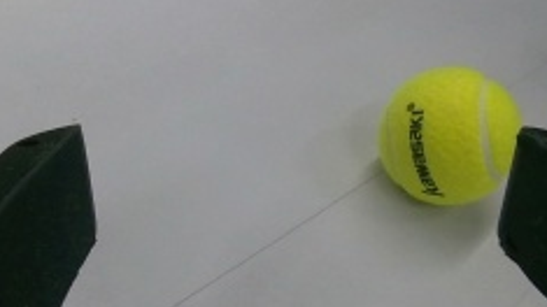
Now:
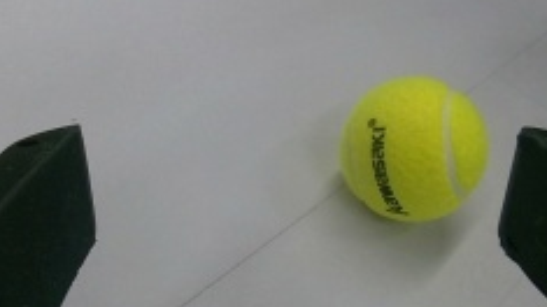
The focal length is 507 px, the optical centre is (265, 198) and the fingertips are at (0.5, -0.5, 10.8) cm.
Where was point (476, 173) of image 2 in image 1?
[508, 157]
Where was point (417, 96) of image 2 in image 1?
[455, 82]
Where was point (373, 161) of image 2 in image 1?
[411, 142]
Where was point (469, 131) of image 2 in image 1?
[504, 116]
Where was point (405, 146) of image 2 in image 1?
[442, 127]
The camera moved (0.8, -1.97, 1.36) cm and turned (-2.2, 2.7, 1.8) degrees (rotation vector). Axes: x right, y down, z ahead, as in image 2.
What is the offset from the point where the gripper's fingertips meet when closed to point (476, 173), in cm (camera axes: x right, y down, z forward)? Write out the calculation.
Same point in image 1: (508, 157)
Lens distortion: small
Corrected for the turn = (508, 157) rotated by (2.2, -2.7, -1.8) degrees = (478, 131)
Shift in y = 131 - 173 = -42 px
Pixels from centre = 131 - 198 = -67 px
Depth = (focal length * move down - pixels from centre * move ahead) / shift = (507 * (-1.97) - (-67) * 1.36) / (-42) = (-998.79 - (-91.12)) / (-42) = -907.67 / (-42) = 21.6 cm
Right of the camera = (x - centre x) * depth / focal length = (476 - 265) * 21.6 / 507 = 9.0 cm
Down from the camera = (y - centre y) * depth / focal length = (173 - 198) * 21.6 / 507 = -1.1 cm
From the fingertips = (right, down, depth) - fingertips = (9.0, -1.1, 21.6) - (0.5, -0.5, 10.8) = (8.5, -0.6, 10.8) cm
Is that point where the fingertips would close? no
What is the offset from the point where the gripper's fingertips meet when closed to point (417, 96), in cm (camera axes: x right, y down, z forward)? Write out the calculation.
Same point in image 1: (455, 82)
Lens distortion: small
Corrected for the turn = (455, 82) rotated by (2.2, -2.7, -1.8) degrees = (426, 58)
Shift in y = 58 - 96 = -38 px
Pixels from centre = 58 - 198 = -140 px
Depth = (focal length * move down - pixels from centre * move ahead) / shift = (507 * (-1.97) - (-140) * 1.36) / (-38) = (-998.79 - (-190.4)) / (-38) = -808.39 / (-38) = 21.3 cm
Right of the camera = (x - centre x) * depth / focal length = (417 - 265) * 21.3 / 507 = 6.4 cm
Down from the camera = (y - centre y) * depth / focal length = (96 - 198) * 21.3 / 507 = -4.3 cm
From the fingertips = (right, down, depth) - fingertips = (6.4, -4.3, 21.3) - (0.5, -0.5, 10.8) = (5.9, -3.8, 10.5) cm
Is that point where the fingertips would close? no
